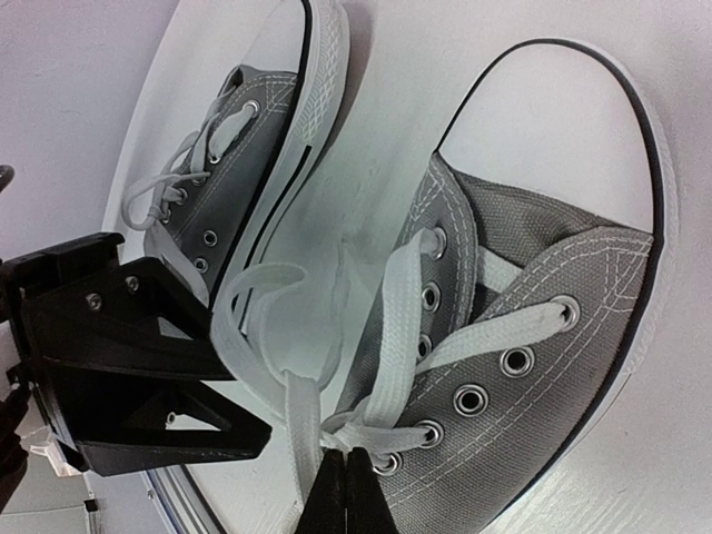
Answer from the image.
Prompt: Distance from camera to point (114,114) minus distance to point (52,388): what is it?
Response: 40.6 cm

Prompt: Distance from camera to point (260,198) minus distance to point (454,428): what is it?
Response: 10.7 cm

Prompt: I'd like to know the distance between point (37,349) and point (454,428).
Response: 14.3 cm

Prompt: How far is point (516,295) from where the picture was taken?
Response: 8.8 cm

